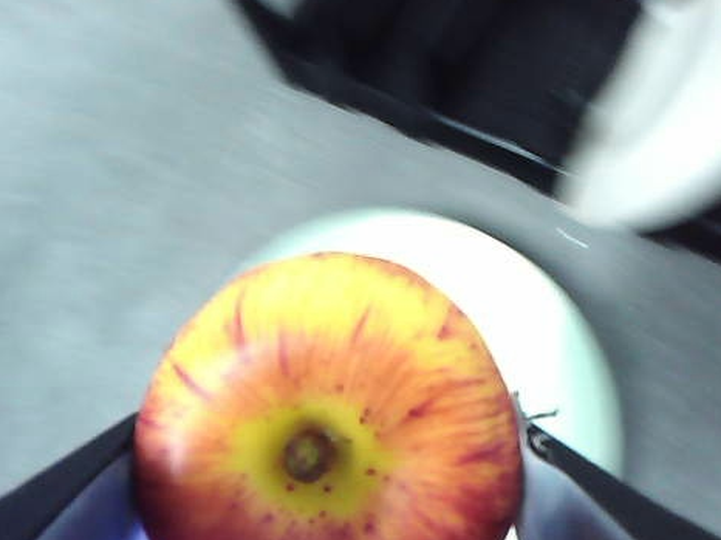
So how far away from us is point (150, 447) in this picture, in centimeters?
about 11.7 centimeters

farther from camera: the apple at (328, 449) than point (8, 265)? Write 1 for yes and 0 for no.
0

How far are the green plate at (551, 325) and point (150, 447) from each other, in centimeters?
about 24.3 centimeters

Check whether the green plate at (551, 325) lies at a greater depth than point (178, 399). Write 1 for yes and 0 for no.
1

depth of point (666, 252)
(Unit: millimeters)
about 331 millimeters

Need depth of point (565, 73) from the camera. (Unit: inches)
about 14.4 inches

